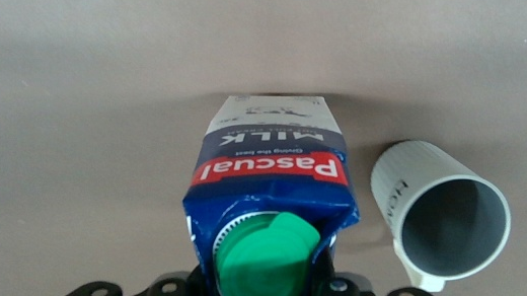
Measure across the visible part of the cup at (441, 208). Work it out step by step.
Real span ~ 11.7 cm
Edges: (407, 141), (474, 272)
Span in the image = sqrt((474 - 407)**2 + (272 - 141)**2) = 147 px
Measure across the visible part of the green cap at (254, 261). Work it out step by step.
Real span ~ 2.7 cm
Edges: (218, 249), (305, 278)
Span in the image = sqrt((305 - 218)**2 + (278 - 249)**2) = 92 px
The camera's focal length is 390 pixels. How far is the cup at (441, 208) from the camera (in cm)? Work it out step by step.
Distance from the camera = focal length * real span / span in the image = 390 * 11.7 / 147 = 31.0 cm
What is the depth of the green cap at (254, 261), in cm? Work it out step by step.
Distance from the camera = focal length * real span / span in the image = 390 * 2.7 / 92 = 11.4 cm
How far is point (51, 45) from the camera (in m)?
0.33
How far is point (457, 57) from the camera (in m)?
0.34
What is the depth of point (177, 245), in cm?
37.5
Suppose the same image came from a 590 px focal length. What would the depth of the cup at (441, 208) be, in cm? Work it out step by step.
Distance from the camera = focal length * real span / span in the image = 590 * 11.7 / 147 = 47.0 cm
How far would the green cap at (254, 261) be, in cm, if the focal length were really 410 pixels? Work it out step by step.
Distance from the camera = focal length * real span / span in the image = 410 * 2.7 / 92 = 12.0 cm
